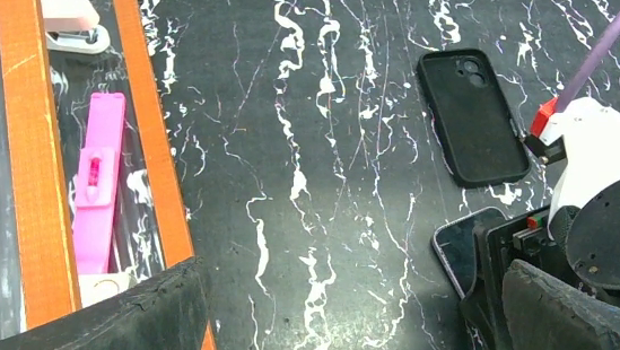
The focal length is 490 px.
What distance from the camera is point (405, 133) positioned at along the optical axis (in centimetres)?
45.8

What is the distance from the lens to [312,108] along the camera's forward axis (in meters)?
0.46

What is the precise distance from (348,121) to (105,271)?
0.24 meters

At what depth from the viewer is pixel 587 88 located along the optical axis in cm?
50.0

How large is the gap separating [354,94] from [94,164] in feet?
0.77

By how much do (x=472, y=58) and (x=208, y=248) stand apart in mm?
327

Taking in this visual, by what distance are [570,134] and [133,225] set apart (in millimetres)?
320

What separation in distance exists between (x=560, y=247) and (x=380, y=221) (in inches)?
6.80

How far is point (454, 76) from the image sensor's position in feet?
1.61

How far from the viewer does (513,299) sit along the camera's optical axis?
0.434ft

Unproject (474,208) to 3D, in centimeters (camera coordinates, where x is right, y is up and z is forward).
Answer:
(14.8, -3.0, 42.5)

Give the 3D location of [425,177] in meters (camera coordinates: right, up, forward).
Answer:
(0.105, -0.002, 0.437)

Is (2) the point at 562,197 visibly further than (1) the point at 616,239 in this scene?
Yes

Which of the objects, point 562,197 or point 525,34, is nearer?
point 562,197

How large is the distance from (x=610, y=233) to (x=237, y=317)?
27.0 centimetres

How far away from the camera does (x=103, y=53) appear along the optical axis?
46.7cm

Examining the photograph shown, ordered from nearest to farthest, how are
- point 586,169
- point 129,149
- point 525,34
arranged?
point 586,169 < point 129,149 < point 525,34

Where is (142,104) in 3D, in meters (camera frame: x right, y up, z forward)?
(-0.137, 0.058, 0.427)

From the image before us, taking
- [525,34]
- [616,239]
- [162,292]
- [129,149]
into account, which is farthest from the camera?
[525,34]

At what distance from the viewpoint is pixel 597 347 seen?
8.2 centimetres

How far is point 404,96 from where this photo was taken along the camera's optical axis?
47.8 centimetres

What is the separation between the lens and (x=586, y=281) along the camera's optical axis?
0.594 ft

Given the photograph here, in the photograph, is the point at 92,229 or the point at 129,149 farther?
the point at 129,149
